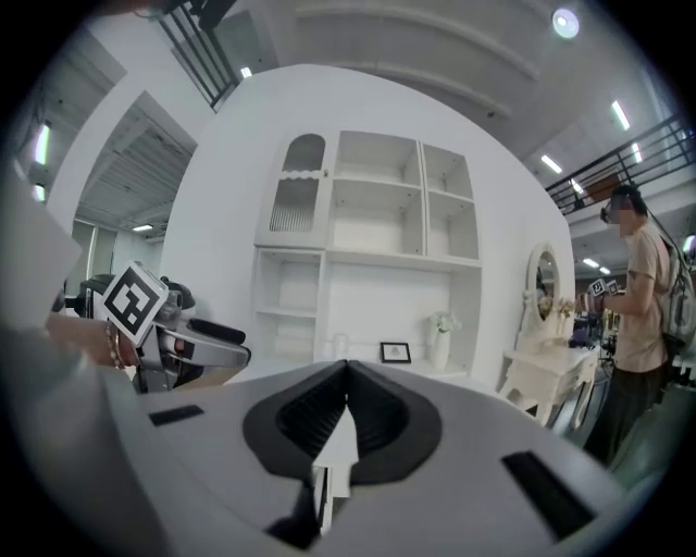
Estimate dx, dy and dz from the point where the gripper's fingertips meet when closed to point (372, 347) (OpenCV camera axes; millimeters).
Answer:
(123, 301, 709)

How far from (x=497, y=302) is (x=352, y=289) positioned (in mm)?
965

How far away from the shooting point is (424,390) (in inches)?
2.61

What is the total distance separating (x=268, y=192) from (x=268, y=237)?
212 mm

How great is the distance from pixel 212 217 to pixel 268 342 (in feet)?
2.871

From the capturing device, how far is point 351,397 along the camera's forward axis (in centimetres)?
9.7

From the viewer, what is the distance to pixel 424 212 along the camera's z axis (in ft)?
2.054

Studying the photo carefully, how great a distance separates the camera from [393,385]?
2.85 inches

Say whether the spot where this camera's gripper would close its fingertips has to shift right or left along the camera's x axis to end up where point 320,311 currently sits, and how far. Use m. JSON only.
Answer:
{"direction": "left", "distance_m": 0.105}

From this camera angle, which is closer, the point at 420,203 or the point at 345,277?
the point at 420,203

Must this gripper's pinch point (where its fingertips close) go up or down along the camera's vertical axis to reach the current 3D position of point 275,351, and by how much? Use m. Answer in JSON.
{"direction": "down", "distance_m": 0.311}

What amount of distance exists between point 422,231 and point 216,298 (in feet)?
3.743

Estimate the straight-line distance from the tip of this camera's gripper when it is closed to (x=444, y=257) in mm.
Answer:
660

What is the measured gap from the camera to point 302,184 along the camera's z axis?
61.2 cm

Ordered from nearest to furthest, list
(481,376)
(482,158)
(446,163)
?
1. (446,163)
2. (481,376)
3. (482,158)

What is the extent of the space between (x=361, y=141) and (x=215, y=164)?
3.587ft

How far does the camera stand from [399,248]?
0.853m

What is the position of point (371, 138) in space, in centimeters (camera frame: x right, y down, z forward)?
(10.9, -72.7, 68.4)

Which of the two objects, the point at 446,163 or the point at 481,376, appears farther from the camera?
the point at 481,376

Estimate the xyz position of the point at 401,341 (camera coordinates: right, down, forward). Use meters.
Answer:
(0.279, 0.330, 0.832)

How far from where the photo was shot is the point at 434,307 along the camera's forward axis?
85.0 cm

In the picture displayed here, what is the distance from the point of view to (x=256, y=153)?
87.1cm

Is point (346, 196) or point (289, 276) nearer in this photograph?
point (346, 196)

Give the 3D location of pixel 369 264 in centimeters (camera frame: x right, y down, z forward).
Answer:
(10.0, -7.9, 85.0)

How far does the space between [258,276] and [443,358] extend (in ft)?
2.961

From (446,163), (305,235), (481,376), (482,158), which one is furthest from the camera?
(482,158)

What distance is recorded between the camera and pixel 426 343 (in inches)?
32.93
